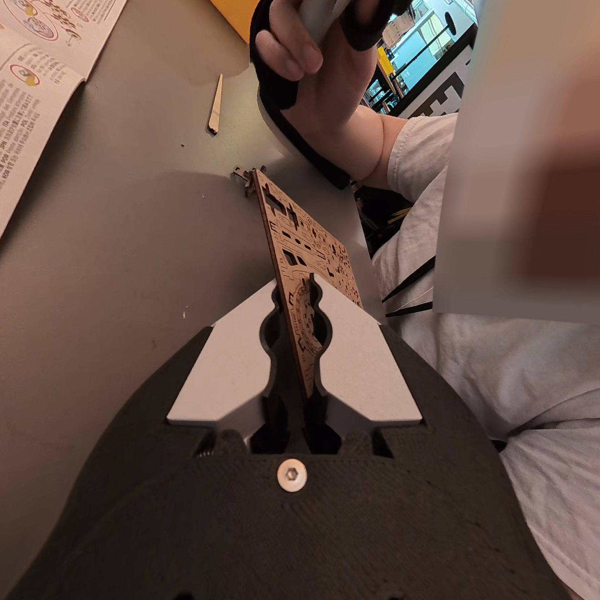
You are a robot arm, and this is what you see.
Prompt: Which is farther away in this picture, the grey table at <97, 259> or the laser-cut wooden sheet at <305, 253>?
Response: Probably the laser-cut wooden sheet.

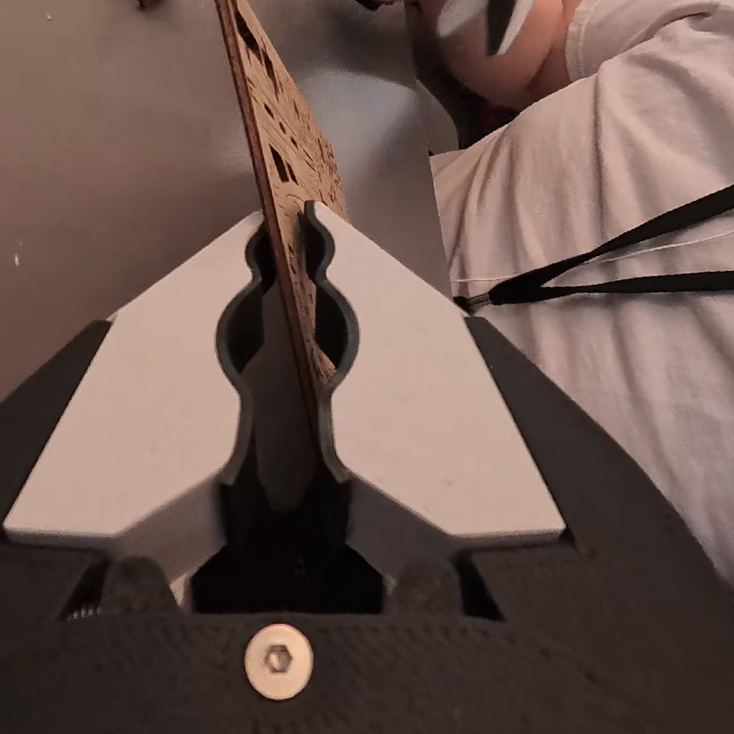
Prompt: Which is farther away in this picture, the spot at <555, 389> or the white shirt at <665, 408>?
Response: Probably the white shirt at <665, 408>.

